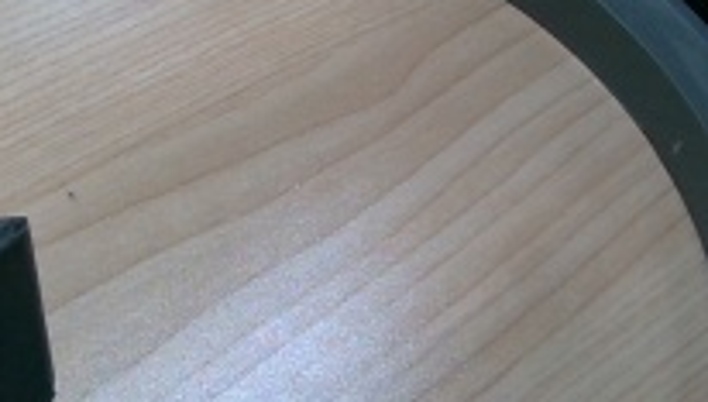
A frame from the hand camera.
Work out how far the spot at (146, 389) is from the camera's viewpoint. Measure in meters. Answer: approx. 0.136m
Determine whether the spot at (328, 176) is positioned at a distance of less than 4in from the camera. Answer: no
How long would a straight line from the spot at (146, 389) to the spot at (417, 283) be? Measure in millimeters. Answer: approx. 57mm
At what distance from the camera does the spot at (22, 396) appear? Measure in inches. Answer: approx. 3.4in
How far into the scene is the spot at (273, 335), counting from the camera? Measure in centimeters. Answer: approx. 14.4cm
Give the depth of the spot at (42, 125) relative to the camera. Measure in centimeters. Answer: approx. 16.7cm
